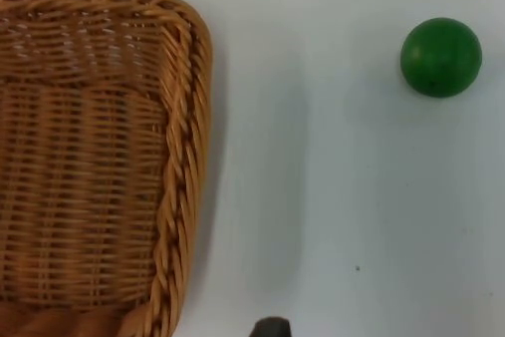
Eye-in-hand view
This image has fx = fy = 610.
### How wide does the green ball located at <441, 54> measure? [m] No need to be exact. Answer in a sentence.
To grasp the green ball located at <441, 54>, the gripper must open about 0.04 m.

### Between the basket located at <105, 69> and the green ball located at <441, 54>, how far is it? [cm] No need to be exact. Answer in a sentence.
The segment joining the green ball located at <441, 54> and the basket located at <105, 69> has a length of 19 cm.

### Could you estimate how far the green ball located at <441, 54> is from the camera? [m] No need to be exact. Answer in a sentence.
From the viewpoint of this photo, the green ball located at <441, 54> is 0.33 m away.

